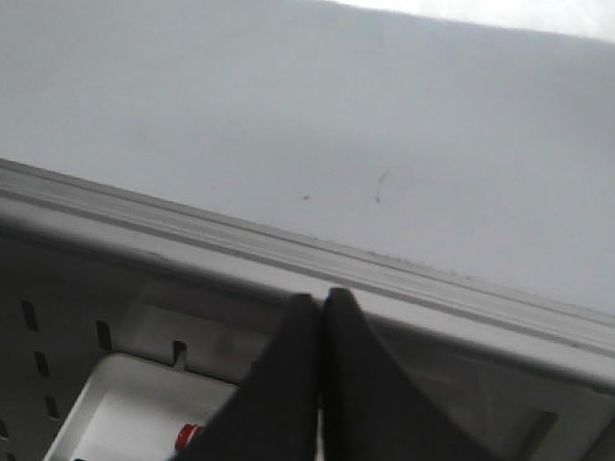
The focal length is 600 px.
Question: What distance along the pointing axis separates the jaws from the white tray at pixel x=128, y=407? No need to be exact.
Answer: 15 cm

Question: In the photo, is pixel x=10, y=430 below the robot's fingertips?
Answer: yes

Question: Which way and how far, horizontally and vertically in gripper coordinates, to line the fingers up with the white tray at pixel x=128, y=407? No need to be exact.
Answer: left by 10 cm / down by 15 cm

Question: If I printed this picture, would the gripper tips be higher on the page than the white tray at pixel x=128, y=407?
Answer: yes

